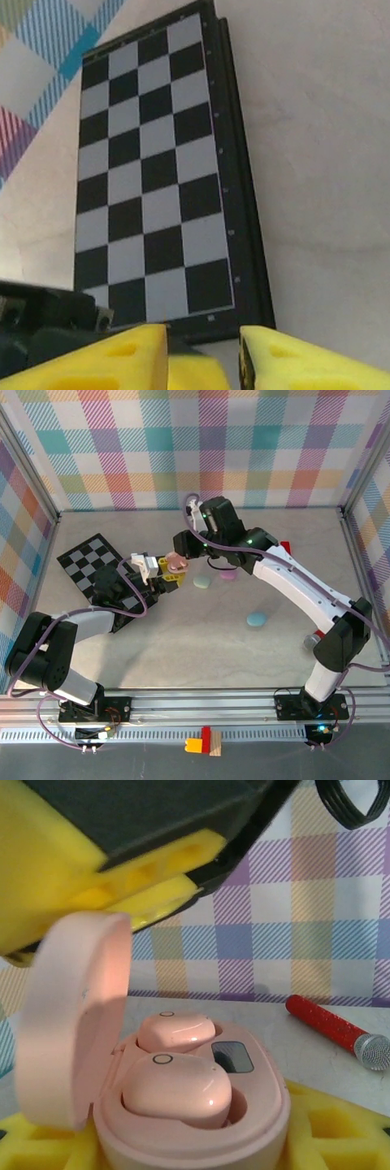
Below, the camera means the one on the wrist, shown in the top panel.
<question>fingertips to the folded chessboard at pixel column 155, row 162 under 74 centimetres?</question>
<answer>yes</answer>
